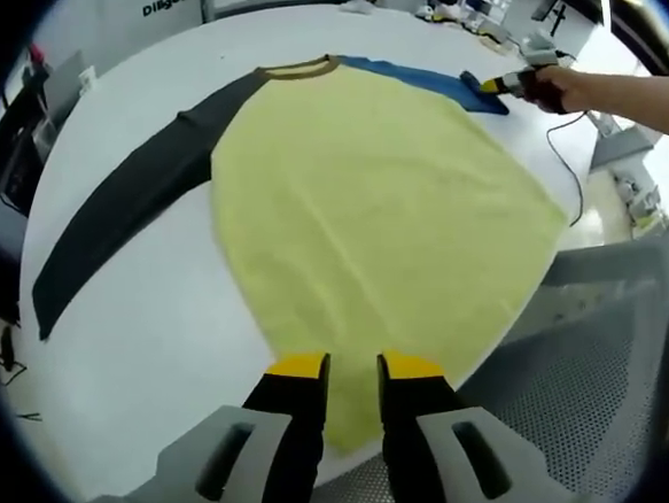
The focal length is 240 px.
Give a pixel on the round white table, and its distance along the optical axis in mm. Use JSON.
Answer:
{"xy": [150, 338], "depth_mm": 135}

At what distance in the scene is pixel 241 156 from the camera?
0.676ft

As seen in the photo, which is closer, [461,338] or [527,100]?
[461,338]

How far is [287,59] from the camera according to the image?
1.025ft

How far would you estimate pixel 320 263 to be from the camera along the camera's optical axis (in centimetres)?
17.2

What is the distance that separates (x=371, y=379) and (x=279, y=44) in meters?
0.562

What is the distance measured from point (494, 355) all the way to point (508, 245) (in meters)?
0.110

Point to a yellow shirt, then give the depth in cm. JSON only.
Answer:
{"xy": [368, 200], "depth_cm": 19.8}

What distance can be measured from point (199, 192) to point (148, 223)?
0.057 m

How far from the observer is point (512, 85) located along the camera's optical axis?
25.8 centimetres

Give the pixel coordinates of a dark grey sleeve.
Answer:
[127, 200]

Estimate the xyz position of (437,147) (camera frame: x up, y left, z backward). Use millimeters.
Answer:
(117, -115, -239)

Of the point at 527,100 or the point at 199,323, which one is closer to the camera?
the point at 199,323

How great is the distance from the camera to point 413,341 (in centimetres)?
15.4

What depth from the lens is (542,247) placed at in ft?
0.651

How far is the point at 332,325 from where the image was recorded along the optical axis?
0.509 feet

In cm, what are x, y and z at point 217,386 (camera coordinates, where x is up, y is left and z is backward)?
(-8.9, 7.9, -13.0)

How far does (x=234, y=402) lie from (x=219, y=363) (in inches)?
1.11

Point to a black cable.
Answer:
(569, 164)

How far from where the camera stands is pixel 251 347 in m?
0.145
